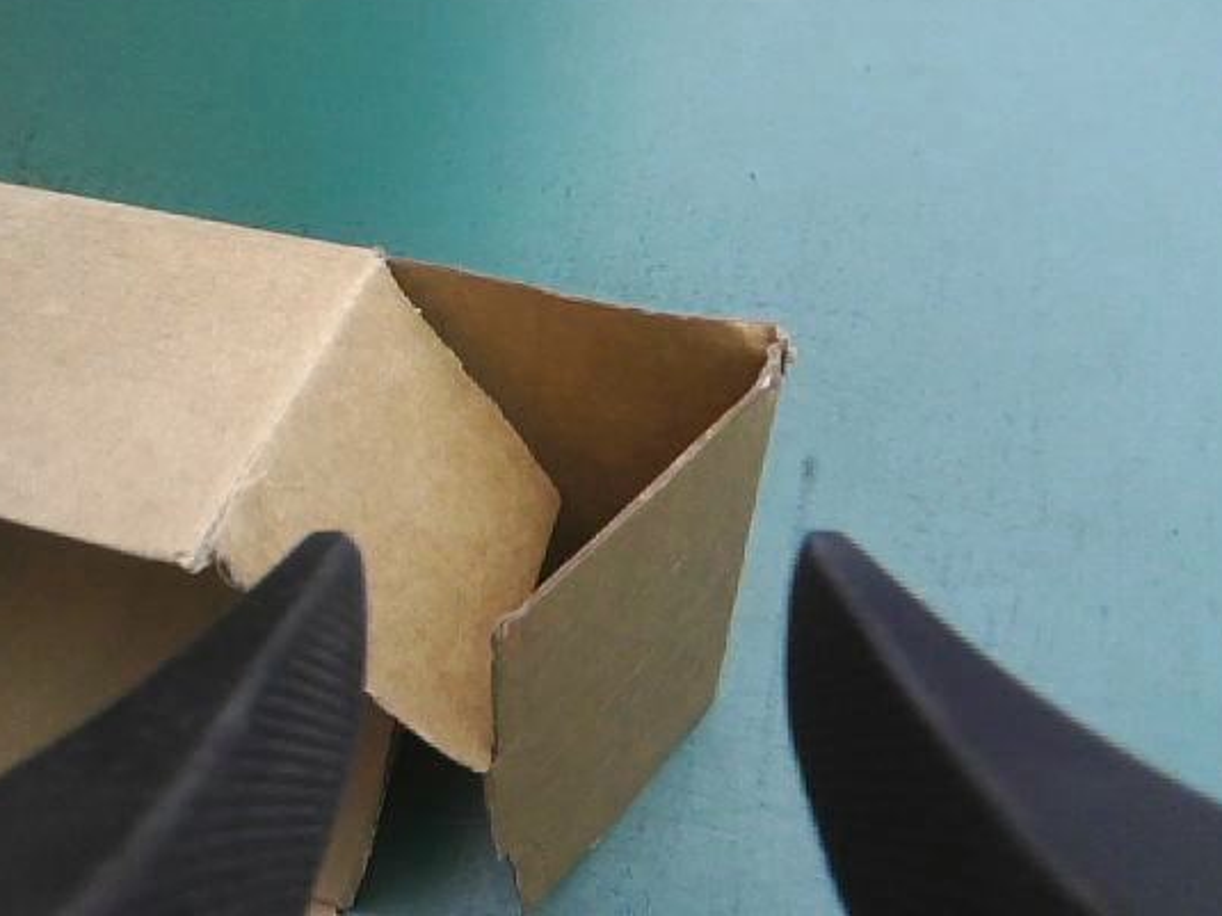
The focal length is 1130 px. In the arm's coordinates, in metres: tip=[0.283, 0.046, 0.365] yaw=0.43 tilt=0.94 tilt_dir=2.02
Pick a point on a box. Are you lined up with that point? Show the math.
Box: at (99, 407)
Spot straight below the gripper: (578, 903)
Error right in the image ≈ -0.098 m
Error up in the image ≈ 0.070 m
Image right, in the arm's axes = (cos(yaw), sin(yaw)) = (cos(0.43), sin(0.43)) = (0.909, 0.417)
Image up, in the arm's axes = (-sin(yaw), cos(yaw)) = (-0.417, 0.909)
Move = error right × image right + error up × image up = -0.098 × (0.909, 0.417) + 0.070 × (-0.417, 0.909) = (-0.118, 0.023) m
Goal = tip + move = (0.283, 0.046) + (-0.118, 0.023) = (0.165, 0.069) m
Length of the move = √((-0.118)² + 0.023²) = 0.120 m
Lined up (within 0.02 m)? 0.120 ≥ 0.02, so no
